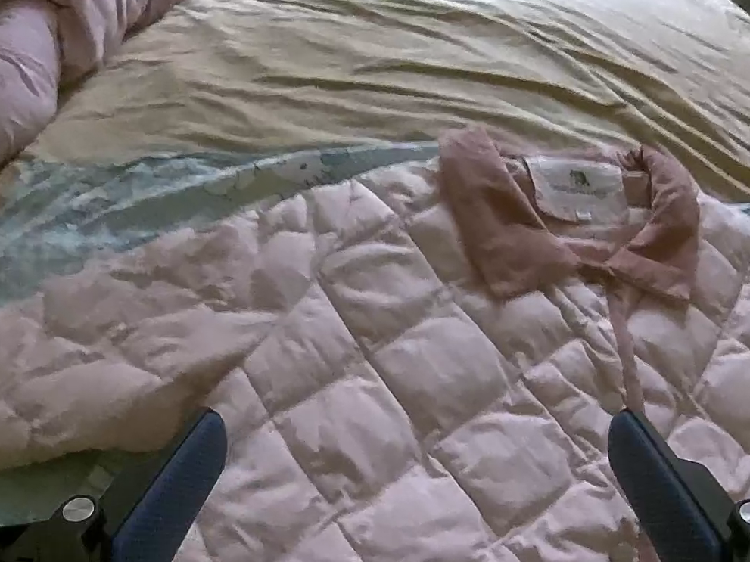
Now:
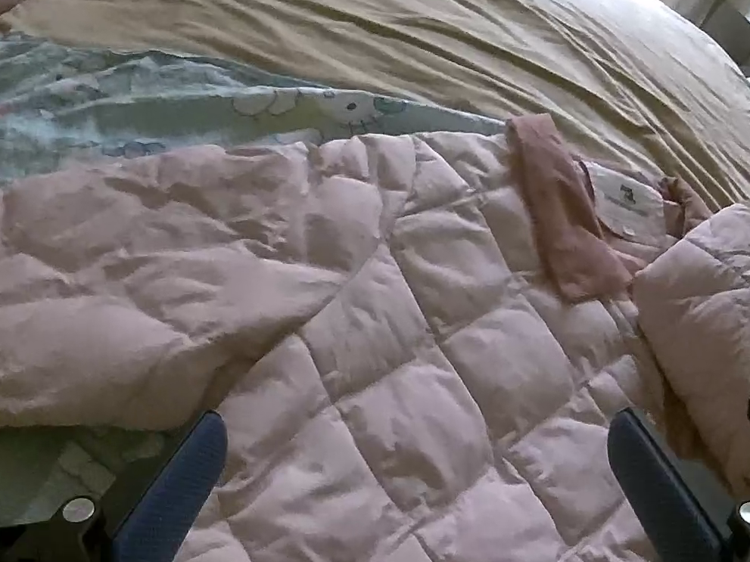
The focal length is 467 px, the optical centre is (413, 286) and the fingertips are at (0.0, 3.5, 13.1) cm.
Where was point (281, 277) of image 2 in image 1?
[229, 325]
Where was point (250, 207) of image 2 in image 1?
[208, 274]
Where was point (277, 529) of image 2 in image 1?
[217, 514]
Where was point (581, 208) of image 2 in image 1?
[515, 206]
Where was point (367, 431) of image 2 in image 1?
[296, 437]
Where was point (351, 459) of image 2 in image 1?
[282, 460]
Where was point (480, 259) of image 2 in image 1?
[407, 277]
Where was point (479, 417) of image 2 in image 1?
[404, 419]
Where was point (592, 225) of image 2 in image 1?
[531, 219]
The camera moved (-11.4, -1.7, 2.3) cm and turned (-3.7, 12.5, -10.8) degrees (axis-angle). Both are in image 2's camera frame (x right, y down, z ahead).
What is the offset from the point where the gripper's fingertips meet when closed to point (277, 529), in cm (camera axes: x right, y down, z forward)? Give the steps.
Same point in image 1: (217, 514)
Lens distortion: too large to triangulate
Depth by eye ~ 17.2 cm
Right of the camera ~ -5.8 cm
Down from the camera ~ 10.3 cm
From the fingertips = (right, down, depth) - fingertips = (-5.8, 10.3, 17.2) - (0.0, 3.5, 13.1) = (-5.8, 6.8, 4.1) cm
Between the fingers? no
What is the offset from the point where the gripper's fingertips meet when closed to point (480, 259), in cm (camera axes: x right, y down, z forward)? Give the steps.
Same point in image 1: (407, 277)
Lens distortion: small
Without the rotation = (407, 277) rotated by (3.7, -12.5, 10.8) degrees = (308, 235)
Parallax in x = 308 - 480 = -172 px
Pixels from centre = 308 - 413 = -105 px
Depth = (focal length * move right - pixels from centre * move ahead) / parallax = (467 * (-11.4) - (-105) * 2.3) / (-172) = (-5323.8 - (-241.5)) / (-172) = -5082.3 / (-172) = 29.5 cm
Right of the camera = (x - centre x) * depth / focal length = (480 - 413) * 29.5 / 467 = 4.2 cm
Down from the camera = (y - centre y) * depth / focal length = (259 - 286) * 29.5 / 467 = -1.7 cm
From the fingertips = (right, down, depth) - fingertips = (4.2, -1.7, 29.5) - (0.0, 3.5, 13.1) = (4.2, -5.2, 16.4) cm
Between the fingers? no
